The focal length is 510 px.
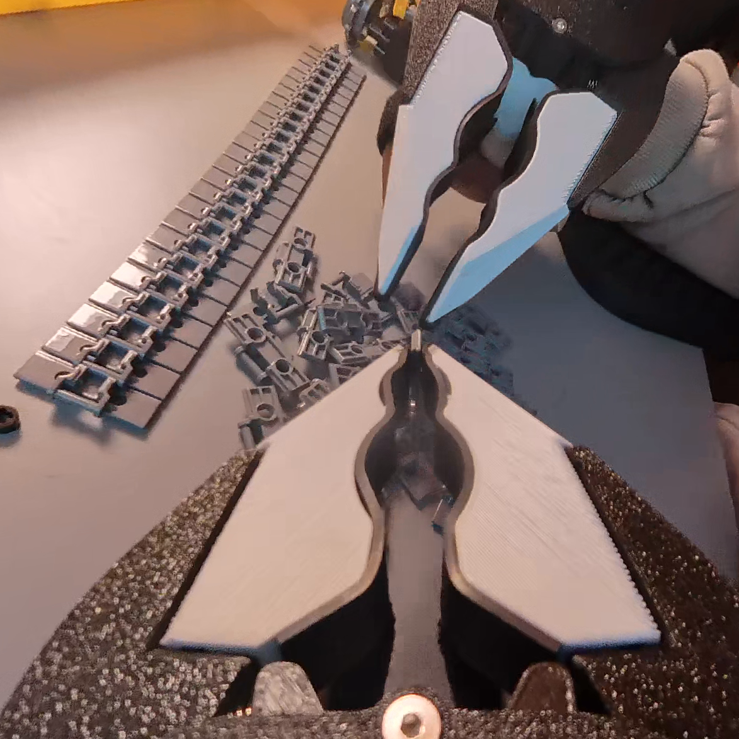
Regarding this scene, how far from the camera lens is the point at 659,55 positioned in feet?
0.60

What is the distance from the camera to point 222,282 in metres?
0.21

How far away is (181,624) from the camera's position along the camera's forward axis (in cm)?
6.6

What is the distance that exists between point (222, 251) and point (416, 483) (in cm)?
12.1

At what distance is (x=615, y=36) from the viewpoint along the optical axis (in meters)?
0.18

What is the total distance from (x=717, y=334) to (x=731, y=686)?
34.4 centimetres

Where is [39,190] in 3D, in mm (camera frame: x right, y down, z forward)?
(-119, -63, 208)

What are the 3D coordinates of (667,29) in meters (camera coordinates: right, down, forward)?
(0.108, -0.120, 0.181)

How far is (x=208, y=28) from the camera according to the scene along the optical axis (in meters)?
0.32

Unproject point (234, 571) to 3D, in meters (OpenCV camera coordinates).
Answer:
(-0.019, 0.030, 0.073)

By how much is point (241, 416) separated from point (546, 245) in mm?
240

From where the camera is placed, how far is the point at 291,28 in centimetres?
35.8

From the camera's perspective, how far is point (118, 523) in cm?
15.0

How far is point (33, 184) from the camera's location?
8.21 inches

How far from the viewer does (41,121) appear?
228 millimetres
